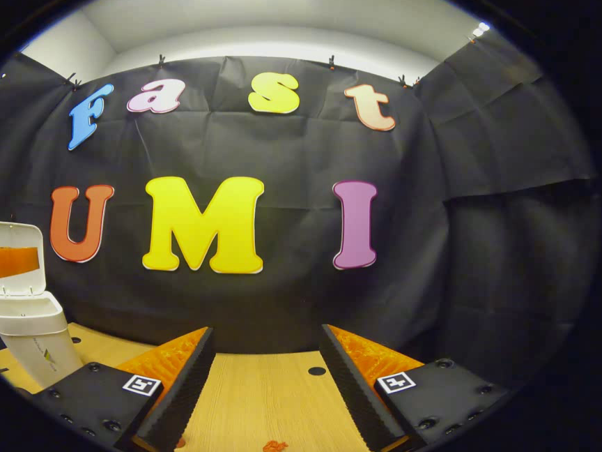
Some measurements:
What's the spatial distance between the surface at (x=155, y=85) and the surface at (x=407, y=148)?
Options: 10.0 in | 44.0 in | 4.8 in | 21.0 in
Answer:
44.0 in
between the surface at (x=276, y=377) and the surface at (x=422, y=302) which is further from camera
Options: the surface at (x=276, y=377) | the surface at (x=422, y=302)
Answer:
the surface at (x=422, y=302)
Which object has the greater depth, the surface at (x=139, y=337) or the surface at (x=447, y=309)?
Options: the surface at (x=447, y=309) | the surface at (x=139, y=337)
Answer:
the surface at (x=447, y=309)
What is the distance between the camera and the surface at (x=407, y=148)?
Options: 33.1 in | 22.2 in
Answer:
33.1 in
